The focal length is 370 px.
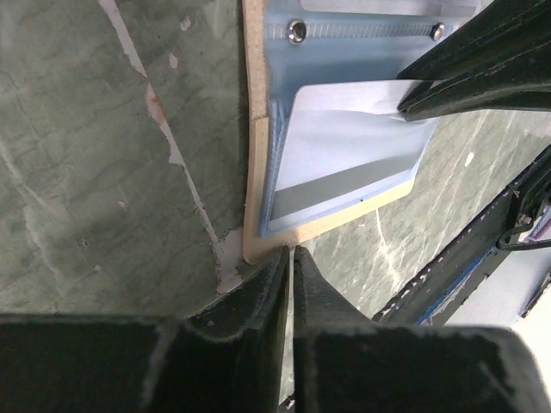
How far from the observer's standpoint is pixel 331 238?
0.171m

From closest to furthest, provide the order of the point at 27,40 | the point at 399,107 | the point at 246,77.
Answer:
the point at 27,40, the point at 246,77, the point at 399,107

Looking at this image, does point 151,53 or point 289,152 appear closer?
point 151,53

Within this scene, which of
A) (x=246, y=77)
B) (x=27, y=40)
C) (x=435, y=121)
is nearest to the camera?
(x=27, y=40)

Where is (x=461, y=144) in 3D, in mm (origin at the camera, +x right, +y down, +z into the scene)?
(112, -37, 214)

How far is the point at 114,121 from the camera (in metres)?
0.092

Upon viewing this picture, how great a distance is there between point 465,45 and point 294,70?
51 millimetres

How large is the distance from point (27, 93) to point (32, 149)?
12mm

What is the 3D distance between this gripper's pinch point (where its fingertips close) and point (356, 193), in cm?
3.8

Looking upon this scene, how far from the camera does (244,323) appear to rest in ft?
0.245

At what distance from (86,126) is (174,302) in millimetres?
66

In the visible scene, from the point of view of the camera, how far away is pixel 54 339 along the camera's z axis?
0.113 feet

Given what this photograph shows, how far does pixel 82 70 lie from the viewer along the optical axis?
84mm

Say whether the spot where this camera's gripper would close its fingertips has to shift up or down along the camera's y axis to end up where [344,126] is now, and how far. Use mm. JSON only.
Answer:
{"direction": "up", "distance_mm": 46}

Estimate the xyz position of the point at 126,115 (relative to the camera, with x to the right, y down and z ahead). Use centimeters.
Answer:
(-3.6, -2.2, 9.3)

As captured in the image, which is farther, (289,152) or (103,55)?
(289,152)

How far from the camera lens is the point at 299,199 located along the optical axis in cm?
13.6

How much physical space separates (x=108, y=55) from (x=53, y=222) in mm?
42

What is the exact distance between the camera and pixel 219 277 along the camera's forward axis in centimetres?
13.7

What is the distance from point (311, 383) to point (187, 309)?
11.2 cm

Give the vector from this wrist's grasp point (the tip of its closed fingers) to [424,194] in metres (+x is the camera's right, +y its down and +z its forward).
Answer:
(0.082, -0.026, 0.063)

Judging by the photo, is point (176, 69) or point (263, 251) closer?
point (176, 69)

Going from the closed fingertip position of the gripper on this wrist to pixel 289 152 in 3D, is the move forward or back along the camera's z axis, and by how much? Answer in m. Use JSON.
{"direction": "back", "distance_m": 0.028}

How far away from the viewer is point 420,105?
124 millimetres

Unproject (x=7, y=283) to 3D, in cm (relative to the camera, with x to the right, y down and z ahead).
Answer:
(-6.4, 1.9, 9.4)

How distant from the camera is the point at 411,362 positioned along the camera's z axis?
3.1 cm

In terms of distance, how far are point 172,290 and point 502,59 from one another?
122 millimetres
